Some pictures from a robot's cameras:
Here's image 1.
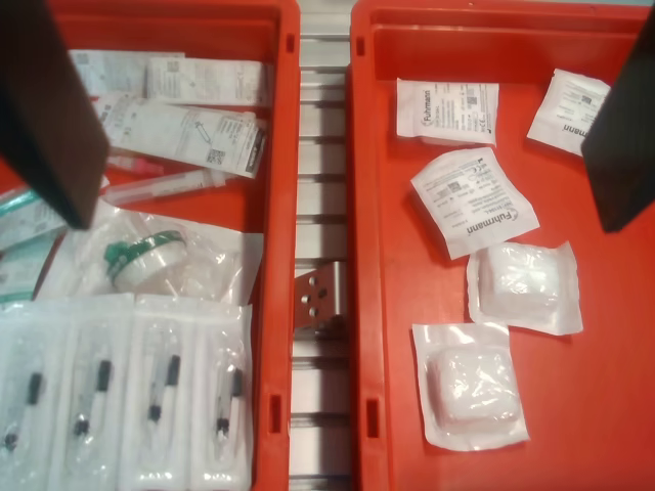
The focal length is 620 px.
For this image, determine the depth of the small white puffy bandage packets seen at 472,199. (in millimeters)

About 480 mm.

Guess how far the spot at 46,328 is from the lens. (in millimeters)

About 388 mm.

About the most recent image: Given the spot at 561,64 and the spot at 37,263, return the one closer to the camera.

The spot at 37,263.

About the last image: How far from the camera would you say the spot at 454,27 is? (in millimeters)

About 524 mm.

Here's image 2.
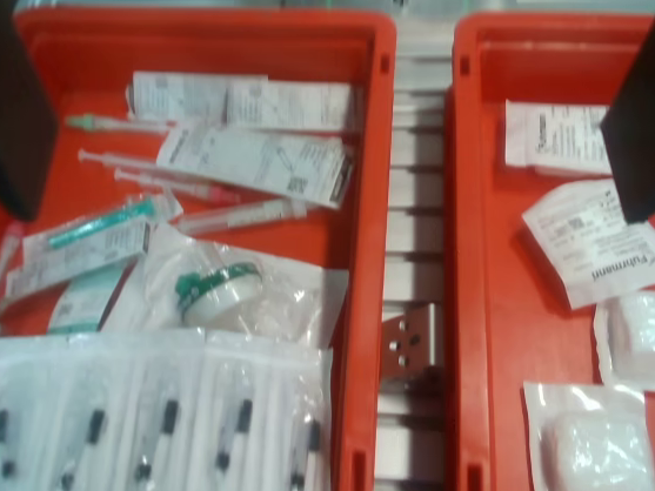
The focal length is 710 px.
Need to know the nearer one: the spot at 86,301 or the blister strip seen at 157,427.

The blister strip seen at 157,427.

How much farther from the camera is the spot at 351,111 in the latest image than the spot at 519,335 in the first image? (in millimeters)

103 mm.

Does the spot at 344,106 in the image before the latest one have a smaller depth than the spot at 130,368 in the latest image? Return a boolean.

False

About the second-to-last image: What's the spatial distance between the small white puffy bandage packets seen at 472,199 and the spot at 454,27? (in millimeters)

About 154 mm.

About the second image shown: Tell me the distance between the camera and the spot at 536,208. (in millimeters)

About 490 mm.

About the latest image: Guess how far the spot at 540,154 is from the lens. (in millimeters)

About 514 mm.

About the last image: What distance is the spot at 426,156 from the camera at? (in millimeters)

About 555 mm.

